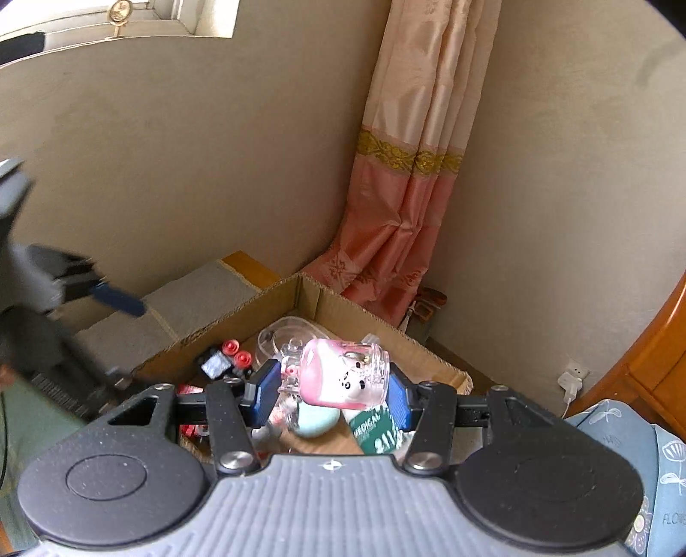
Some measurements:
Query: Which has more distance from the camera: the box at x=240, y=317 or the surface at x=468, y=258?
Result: The surface at x=468, y=258, I'd say.
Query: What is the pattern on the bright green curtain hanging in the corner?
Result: The curtain in the corner isn't green; it is pink, with a gold decorative band across it.
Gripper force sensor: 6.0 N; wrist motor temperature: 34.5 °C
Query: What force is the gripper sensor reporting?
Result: The gripper force sensor reports 6.0 N.
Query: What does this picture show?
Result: A robot gripper holds a small pink and clear container above an open cardboard box of assorted items, in a room corner with a pink curtain.
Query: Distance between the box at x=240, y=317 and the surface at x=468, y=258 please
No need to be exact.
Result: 80 cm
